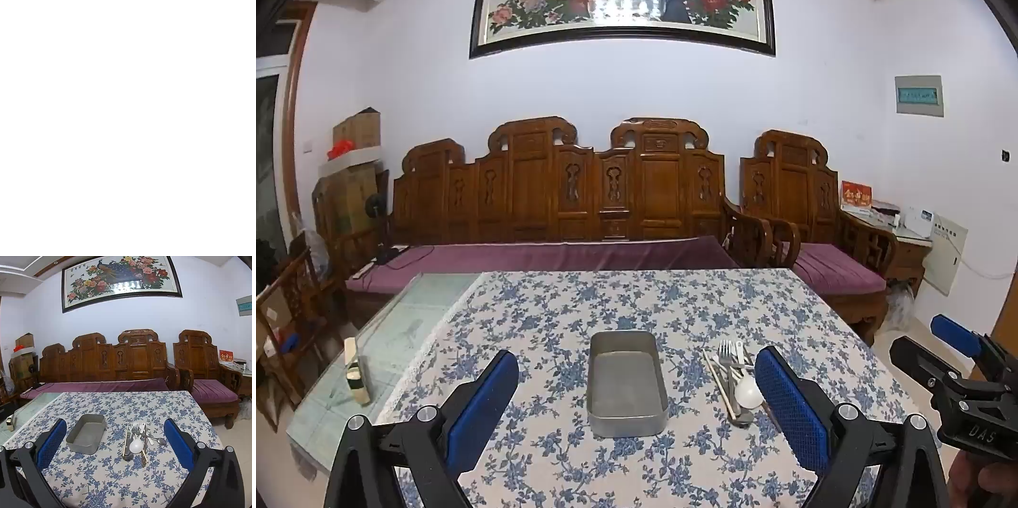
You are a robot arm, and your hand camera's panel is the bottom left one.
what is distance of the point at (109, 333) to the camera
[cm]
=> 153.0
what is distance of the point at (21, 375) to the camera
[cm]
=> 145.6
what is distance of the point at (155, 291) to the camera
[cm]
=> 124.4
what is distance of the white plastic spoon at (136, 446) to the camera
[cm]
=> 39.7
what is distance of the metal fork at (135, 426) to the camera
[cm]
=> 53.4
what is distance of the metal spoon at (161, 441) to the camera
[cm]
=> 43.2
